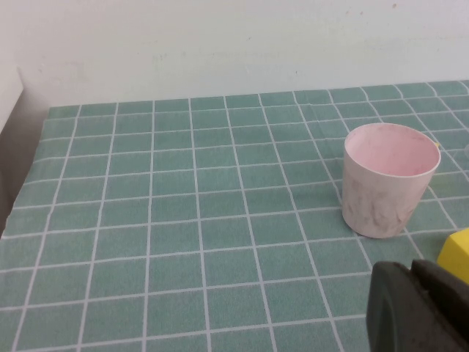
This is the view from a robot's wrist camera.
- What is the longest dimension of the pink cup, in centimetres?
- 10.5 cm.
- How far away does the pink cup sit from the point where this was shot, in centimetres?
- 36.9 cm.
